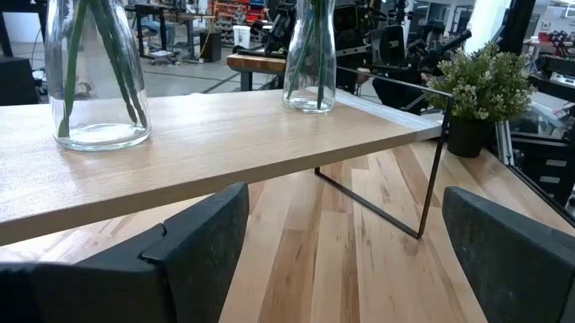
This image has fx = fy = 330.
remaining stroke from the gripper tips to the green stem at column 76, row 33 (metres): 0.11
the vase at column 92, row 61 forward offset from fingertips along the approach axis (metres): 0.12
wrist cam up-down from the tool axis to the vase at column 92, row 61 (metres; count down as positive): -0.04
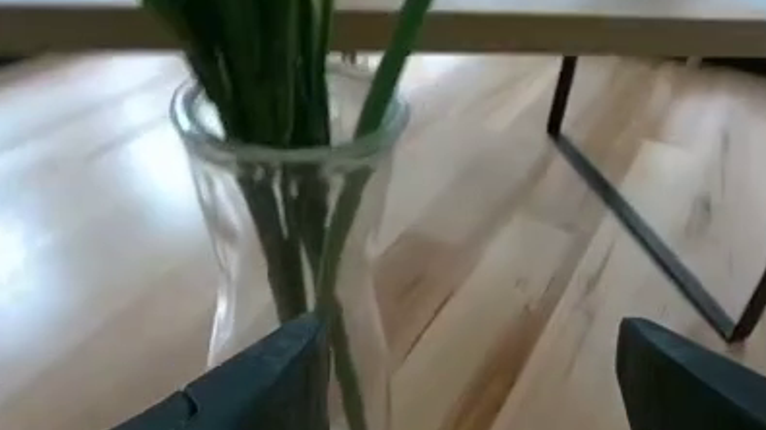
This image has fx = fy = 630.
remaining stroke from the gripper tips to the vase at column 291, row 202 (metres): 0.03
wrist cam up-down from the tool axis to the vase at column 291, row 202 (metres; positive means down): -0.02
